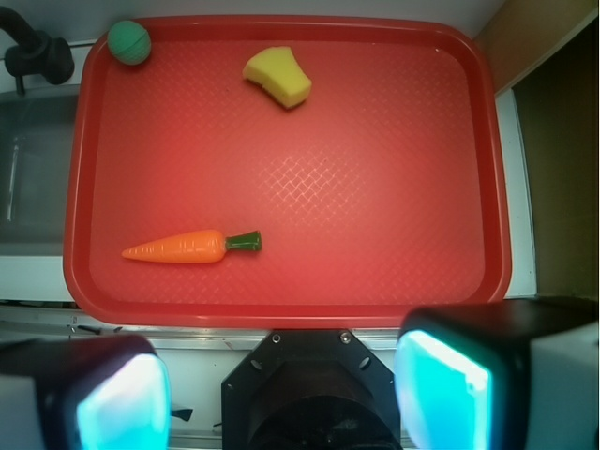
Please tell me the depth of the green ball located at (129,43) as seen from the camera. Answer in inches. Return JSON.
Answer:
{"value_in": 10.7}
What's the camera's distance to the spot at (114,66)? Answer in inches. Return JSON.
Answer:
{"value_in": 11.6}
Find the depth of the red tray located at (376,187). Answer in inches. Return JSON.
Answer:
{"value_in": 11.2}
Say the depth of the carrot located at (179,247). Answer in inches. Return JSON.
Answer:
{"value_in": 10.2}
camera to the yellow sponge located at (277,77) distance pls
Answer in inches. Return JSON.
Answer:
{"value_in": 10.7}
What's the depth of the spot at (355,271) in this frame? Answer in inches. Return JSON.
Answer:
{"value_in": 11.0}
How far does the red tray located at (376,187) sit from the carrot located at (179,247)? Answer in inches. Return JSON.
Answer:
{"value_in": 7.2}
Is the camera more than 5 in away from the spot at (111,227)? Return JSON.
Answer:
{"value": true}
